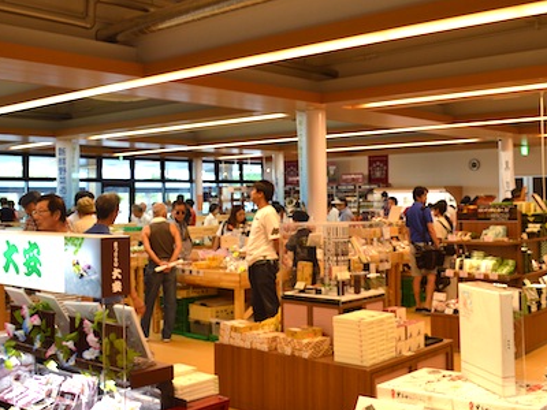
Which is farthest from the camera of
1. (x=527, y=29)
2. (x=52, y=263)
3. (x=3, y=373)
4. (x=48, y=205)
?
(x=527, y=29)

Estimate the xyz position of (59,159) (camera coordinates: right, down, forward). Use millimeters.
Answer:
(-4791, -1032, 15251)

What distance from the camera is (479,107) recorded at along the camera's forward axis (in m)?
11.7

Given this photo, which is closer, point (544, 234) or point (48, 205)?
point (48, 205)

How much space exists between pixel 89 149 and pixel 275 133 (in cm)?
605

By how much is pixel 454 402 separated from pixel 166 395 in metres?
1.47

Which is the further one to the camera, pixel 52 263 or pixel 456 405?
pixel 52 263

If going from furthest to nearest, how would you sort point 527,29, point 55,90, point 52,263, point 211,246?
point 211,246
point 55,90
point 527,29
point 52,263

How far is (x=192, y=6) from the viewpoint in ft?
22.0

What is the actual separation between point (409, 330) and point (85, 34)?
4.90 meters

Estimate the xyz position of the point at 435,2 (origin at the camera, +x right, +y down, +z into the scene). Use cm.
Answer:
(130, -163, 533)

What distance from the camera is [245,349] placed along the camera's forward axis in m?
5.77

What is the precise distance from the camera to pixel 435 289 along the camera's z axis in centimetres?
985

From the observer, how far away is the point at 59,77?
24.6 feet

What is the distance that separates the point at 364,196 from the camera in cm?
2176

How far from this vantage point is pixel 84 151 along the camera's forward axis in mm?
18903

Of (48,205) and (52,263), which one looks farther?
(48,205)

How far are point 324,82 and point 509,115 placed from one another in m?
3.68

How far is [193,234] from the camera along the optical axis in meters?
12.1

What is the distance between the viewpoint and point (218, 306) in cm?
871

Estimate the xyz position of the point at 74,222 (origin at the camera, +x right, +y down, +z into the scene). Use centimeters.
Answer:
(-200, 17, 686)

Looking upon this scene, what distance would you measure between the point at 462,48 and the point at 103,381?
6753mm

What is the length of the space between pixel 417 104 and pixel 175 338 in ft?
16.8
